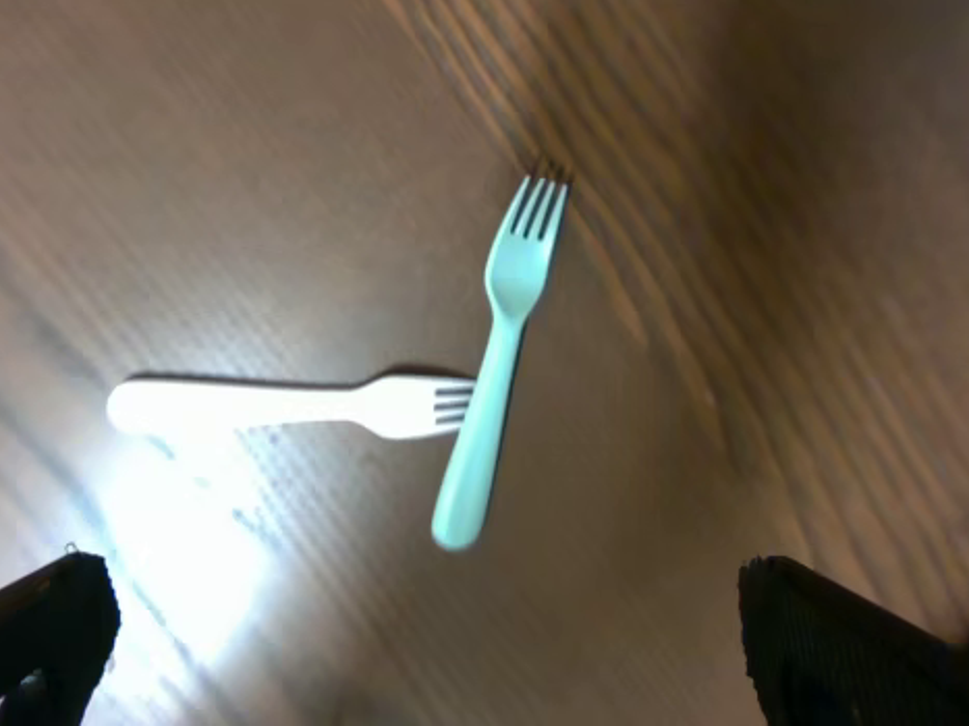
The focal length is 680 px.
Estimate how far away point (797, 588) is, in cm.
8.2
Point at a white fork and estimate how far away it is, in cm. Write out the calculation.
Location: (403, 405)
Opposite edges: (108, 407), (465, 407)
Apparent size = 465 − 108 = 357 px
Real size ≈ 15.3 cm
Depth = focal length × real size / apparent size = 680 × 15.3 / 357 = 29.1 cm
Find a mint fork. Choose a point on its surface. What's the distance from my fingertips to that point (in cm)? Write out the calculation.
Where the fingertips would meet: pixel (413, 591), depth ≈ 9.5 cm
Mint fork: pixel (532, 220), depth ≈ 27.3 cm
Ahead = object depth − fingertip depth = 27.3 − 9.5 = 17.8 cm
Right of the fingertips ≈ 4.6 cm
Down from the fingertips ≈ -8.7 cm
Total distance = √(ahead² + right² + down²) = √(17.8² + 4.6² + (-8.7)²) = 20.3 cm
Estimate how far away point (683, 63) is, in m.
0.265
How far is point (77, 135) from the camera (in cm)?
26.9
